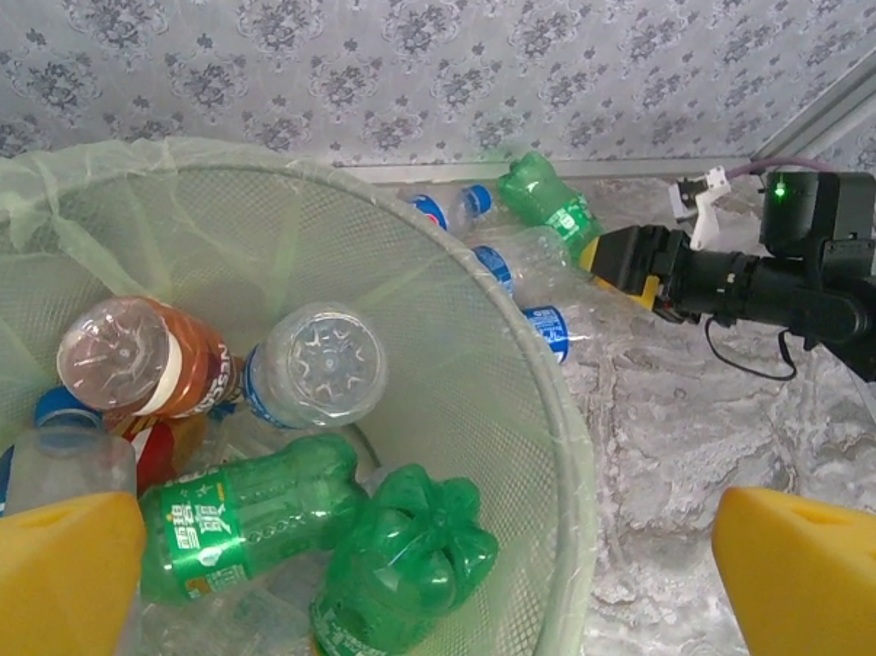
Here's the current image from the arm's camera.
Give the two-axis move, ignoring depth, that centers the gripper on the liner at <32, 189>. Left by 5.8 in and up by 0.8 in
